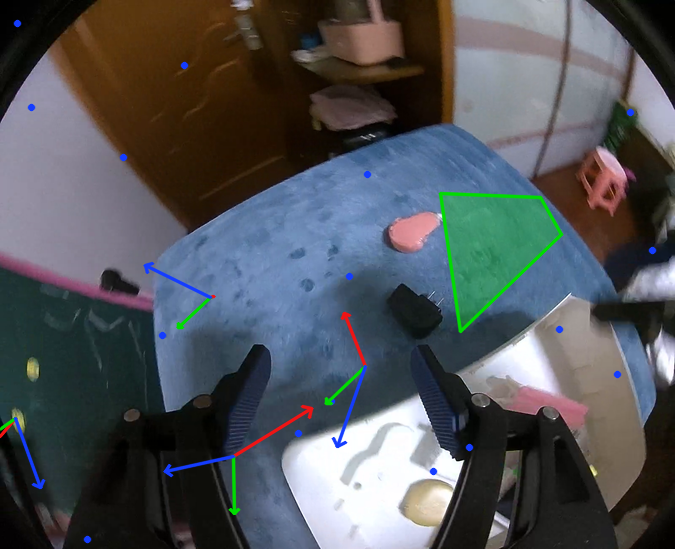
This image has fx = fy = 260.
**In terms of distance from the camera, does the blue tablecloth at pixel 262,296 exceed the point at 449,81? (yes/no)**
No

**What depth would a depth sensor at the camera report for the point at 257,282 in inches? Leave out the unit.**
13.3

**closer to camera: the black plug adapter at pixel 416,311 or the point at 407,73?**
black plug adapter at pixel 416,311

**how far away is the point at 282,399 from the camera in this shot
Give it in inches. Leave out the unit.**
10.3

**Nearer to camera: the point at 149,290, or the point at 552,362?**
point at 552,362

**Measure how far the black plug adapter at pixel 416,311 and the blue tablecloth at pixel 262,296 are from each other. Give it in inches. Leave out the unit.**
7.5

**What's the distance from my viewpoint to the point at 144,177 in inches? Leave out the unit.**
37.6

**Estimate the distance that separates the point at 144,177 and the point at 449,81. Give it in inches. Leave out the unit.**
53.9

